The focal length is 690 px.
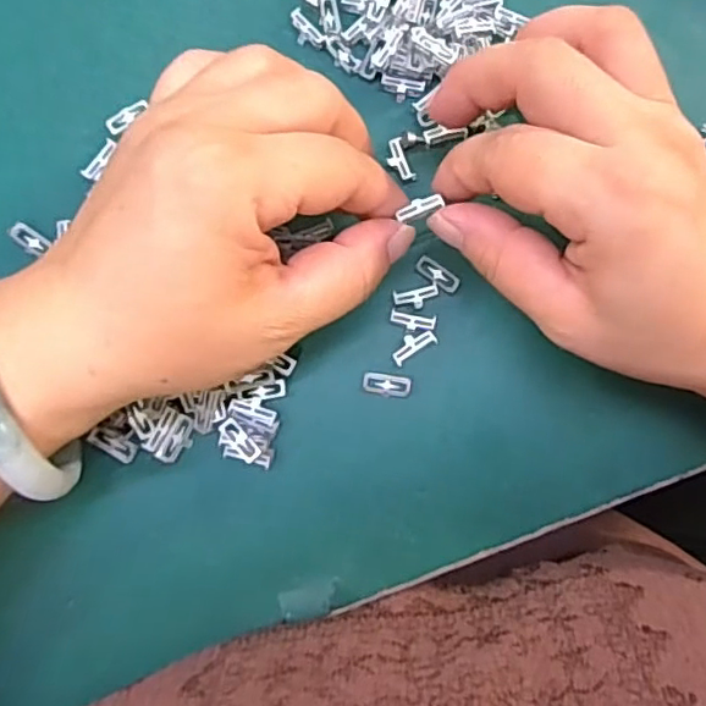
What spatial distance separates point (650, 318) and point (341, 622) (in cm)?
13.8

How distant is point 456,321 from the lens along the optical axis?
249mm

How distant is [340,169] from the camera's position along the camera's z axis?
190 mm

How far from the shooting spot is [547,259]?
20.1 cm

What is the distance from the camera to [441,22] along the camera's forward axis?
9.76 inches

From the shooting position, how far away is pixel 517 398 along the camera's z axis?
0.247 meters

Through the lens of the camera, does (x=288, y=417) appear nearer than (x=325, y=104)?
No

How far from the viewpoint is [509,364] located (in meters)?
0.247

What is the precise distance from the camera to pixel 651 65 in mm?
180

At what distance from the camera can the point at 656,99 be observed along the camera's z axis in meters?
0.182

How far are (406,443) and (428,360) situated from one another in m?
0.030

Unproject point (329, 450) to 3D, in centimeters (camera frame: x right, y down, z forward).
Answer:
(-0.6, 3.2, 25.1)

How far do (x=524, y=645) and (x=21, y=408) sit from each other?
0.505ft

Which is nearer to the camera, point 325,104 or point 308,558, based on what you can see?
point 325,104

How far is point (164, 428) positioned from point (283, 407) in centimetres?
4.0

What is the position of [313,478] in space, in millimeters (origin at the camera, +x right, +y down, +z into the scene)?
(-11, 41, 251)

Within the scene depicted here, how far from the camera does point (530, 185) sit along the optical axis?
18.0 centimetres

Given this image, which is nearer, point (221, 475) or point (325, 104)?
point (325, 104)

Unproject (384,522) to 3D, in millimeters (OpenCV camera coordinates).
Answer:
(13, 57, 249)

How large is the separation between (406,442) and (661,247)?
0.381 feet
